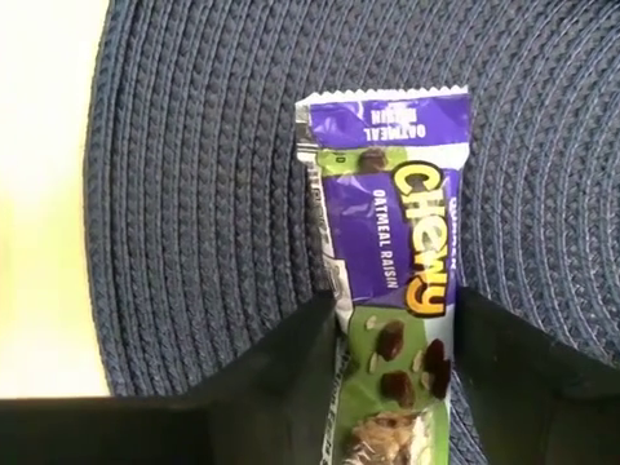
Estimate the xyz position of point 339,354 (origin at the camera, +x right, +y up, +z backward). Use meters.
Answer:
(0.006, -0.026, -0.090)

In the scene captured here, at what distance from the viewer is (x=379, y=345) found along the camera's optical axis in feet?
0.289

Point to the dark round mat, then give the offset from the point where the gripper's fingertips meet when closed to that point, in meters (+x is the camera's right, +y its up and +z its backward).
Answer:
[606,194], offset (0.051, 0.028, 0.012)

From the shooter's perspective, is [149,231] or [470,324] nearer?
[470,324]

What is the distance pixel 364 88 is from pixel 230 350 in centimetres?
7.6

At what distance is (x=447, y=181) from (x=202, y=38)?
73 mm

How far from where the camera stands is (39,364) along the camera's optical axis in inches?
4.92

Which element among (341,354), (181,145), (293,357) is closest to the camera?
(293,357)

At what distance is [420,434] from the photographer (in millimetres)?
88

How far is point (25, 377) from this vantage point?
126mm

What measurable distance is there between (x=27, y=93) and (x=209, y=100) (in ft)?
0.173

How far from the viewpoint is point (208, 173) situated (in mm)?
111

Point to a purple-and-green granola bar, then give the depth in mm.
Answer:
(389,279), 86 mm

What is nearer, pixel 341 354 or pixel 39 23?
pixel 341 354

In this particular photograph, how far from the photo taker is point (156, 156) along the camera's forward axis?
0.372ft

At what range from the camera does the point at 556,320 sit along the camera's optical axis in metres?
0.098

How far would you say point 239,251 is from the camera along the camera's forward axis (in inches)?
4.39

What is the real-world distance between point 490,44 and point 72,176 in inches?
4.53

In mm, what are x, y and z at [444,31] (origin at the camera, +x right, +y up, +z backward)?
(33, 49, -100)
